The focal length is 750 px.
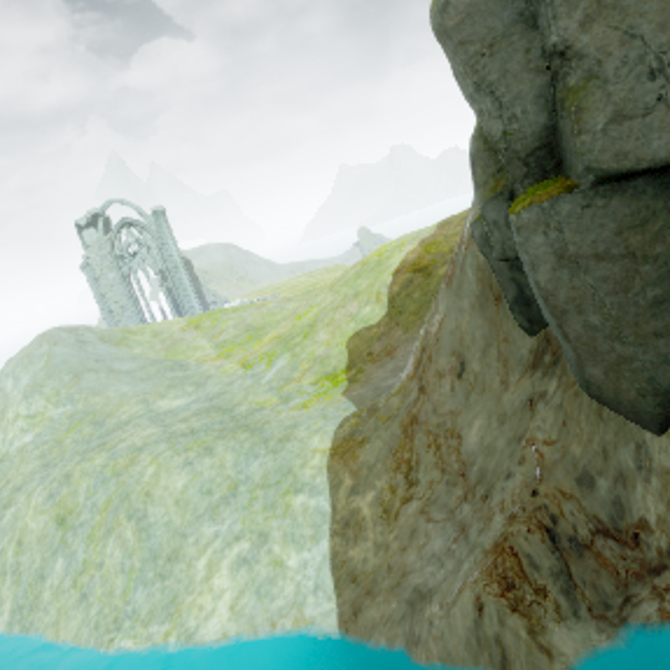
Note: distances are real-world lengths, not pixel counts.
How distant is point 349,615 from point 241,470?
6.68 m

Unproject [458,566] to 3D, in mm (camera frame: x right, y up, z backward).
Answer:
(2690, -4892, -15585)

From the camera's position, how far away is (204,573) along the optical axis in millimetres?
21305

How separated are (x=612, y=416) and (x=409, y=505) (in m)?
6.03

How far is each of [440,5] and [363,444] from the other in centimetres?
1149

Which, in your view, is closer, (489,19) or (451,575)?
(489,19)

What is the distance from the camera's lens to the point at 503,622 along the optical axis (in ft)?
45.3

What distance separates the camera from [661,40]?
12.1 meters

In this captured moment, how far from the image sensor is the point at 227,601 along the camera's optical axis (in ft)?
66.3

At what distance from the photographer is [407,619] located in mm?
15993

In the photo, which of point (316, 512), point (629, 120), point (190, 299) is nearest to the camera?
point (629, 120)

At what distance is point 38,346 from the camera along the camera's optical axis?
1456 inches

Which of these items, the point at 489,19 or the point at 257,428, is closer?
the point at 489,19

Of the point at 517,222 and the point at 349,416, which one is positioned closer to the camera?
the point at 517,222

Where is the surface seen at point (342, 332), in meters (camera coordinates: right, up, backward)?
(0.46, 0.09, -30.48)

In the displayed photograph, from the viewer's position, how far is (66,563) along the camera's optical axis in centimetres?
2494

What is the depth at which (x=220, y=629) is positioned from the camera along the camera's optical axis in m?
19.7

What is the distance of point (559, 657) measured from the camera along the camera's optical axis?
43.9 ft

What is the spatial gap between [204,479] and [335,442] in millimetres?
4590

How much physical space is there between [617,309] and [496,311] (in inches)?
207

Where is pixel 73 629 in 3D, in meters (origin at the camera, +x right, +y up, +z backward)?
(-7.48, -8.64, -23.14)

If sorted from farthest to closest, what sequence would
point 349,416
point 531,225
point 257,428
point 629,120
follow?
1. point 257,428
2. point 349,416
3. point 531,225
4. point 629,120

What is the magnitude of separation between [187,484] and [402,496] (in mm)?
7826
